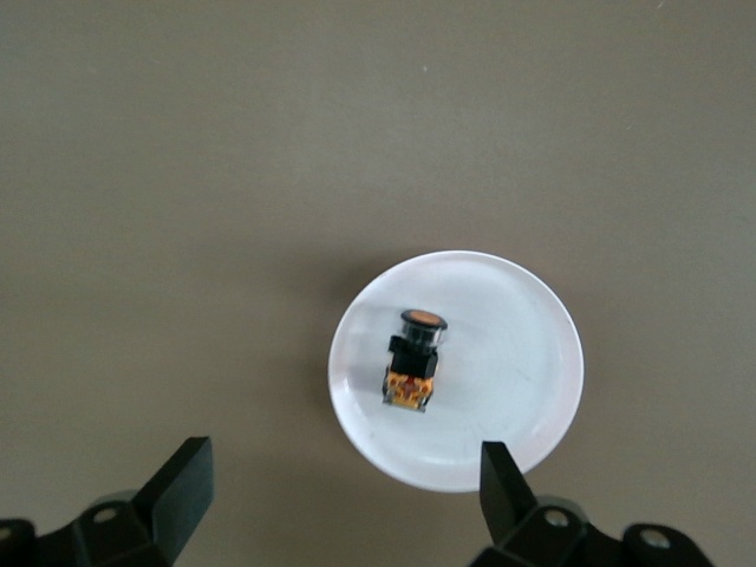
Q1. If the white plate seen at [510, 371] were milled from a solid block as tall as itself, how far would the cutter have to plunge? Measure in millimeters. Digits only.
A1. 12

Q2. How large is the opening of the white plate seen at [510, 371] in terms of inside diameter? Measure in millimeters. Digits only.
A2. 175

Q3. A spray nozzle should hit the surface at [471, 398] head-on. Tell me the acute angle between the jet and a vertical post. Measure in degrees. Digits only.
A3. 1

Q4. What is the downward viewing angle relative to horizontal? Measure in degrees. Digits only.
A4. 80

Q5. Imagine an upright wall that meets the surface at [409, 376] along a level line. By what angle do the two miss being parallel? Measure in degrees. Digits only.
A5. 86

